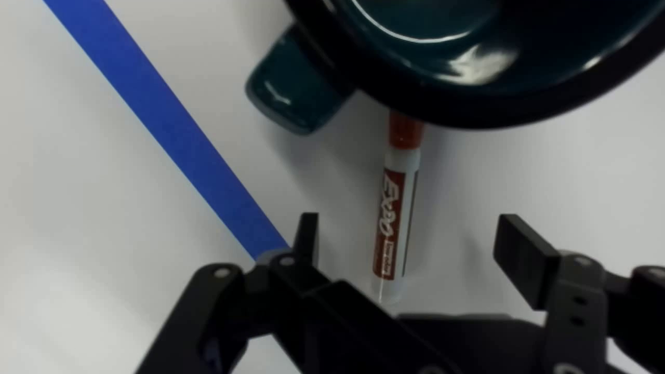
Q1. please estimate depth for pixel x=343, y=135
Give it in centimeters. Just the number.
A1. 19.5

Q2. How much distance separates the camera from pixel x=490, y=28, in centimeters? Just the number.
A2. 15.6

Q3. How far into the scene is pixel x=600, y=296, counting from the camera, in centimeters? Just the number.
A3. 9.4

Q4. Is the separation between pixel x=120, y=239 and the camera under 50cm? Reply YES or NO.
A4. YES

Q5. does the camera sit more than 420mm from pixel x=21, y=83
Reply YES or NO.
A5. NO

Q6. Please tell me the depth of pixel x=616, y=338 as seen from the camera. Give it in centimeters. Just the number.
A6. 11.6

